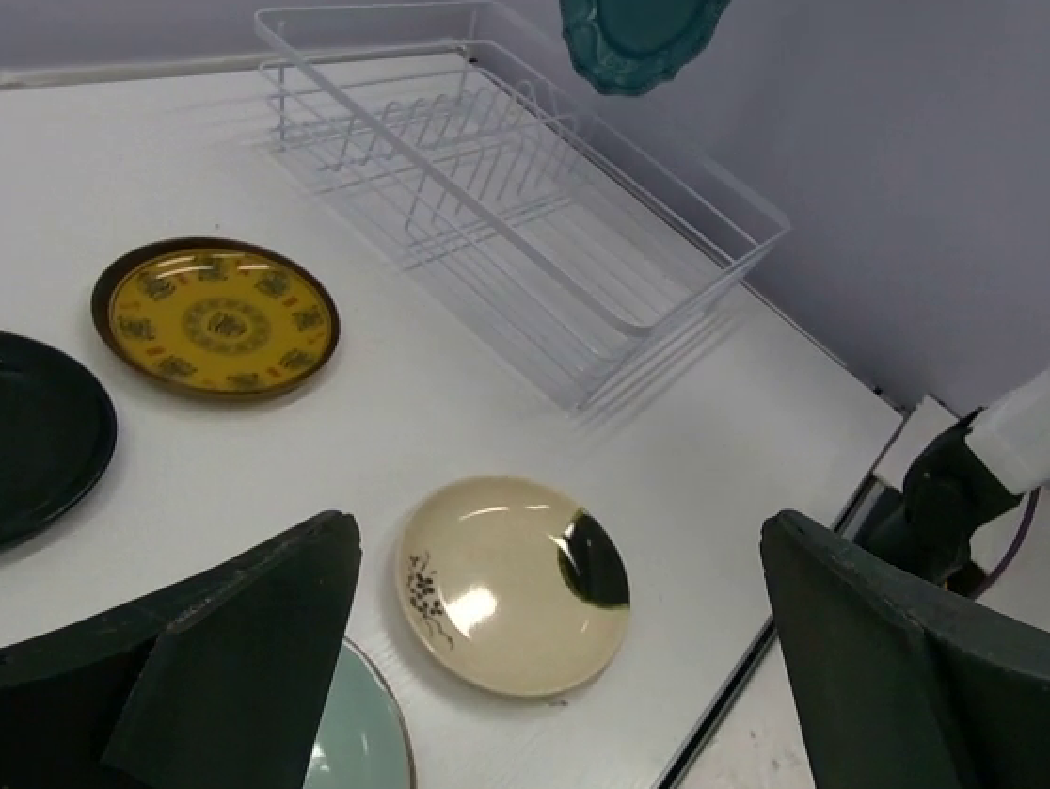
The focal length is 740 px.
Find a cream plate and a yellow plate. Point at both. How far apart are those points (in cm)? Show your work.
Cream plate: at (510, 577), depth ≈ 46.8 cm
Yellow plate: at (217, 317), depth ≈ 50.2 cm
Difference in the image plane ≈ 26.7 cm
Depth difference = 50.2 − 46.8 = 3.4 cm
Total distance = √(difference in the image plane² + depth difference²) = √(26.7² + 3.4²) = 26.9 cm
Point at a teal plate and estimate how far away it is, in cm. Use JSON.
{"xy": [635, 29], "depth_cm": 62.3}
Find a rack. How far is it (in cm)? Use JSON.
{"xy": [576, 245], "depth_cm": 74.5}
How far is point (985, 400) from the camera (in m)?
0.79
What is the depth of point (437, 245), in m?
0.65
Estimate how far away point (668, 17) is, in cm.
59.9
